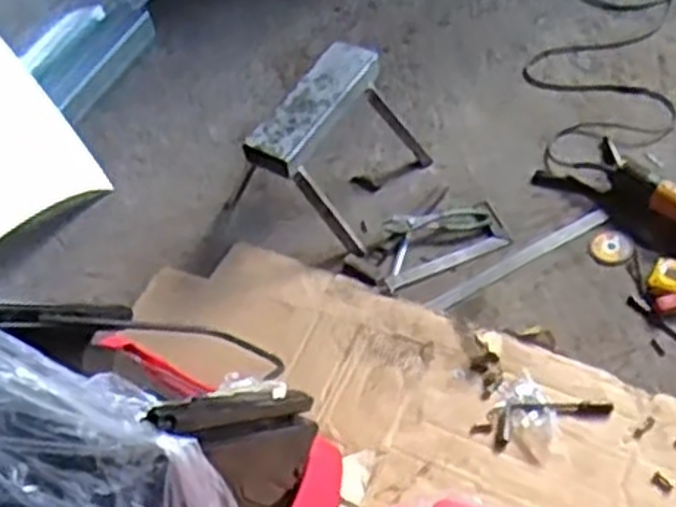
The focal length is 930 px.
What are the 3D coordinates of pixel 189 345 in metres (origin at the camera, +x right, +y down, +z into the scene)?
(-0.249, 0.154, 1.565)

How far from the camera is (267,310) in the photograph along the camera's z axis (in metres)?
1.742

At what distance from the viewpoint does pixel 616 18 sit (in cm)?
222.1

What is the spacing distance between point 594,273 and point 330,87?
0.594 metres

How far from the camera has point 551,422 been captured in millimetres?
1489

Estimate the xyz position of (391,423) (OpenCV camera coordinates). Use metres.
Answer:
(0.087, 0.279, 1.531)

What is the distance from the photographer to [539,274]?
5.517 feet

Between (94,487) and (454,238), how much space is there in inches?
36.40

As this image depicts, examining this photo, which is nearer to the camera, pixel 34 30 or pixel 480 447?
pixel 480 447

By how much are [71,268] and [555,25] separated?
1.258 meters

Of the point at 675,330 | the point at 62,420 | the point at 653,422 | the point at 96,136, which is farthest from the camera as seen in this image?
the point at 96,136

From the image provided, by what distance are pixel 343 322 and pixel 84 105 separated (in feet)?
2.994

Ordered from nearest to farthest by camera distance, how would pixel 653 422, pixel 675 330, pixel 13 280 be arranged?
pixel 653 422
pixel 675 330
pixel 13 280

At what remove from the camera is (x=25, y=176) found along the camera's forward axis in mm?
1882

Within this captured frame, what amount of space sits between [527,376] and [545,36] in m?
0.991

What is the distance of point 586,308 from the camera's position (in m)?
1.639

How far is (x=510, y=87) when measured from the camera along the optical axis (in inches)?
83.40

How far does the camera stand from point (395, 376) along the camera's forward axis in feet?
5.201

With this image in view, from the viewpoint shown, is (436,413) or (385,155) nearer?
(436,413)

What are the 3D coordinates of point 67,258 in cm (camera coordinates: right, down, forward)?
(-55.4, 1.1, 190.6)

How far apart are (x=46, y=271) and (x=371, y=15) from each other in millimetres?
1026

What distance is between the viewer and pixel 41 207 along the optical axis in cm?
189.7

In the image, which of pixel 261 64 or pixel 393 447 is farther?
pixel 261 64
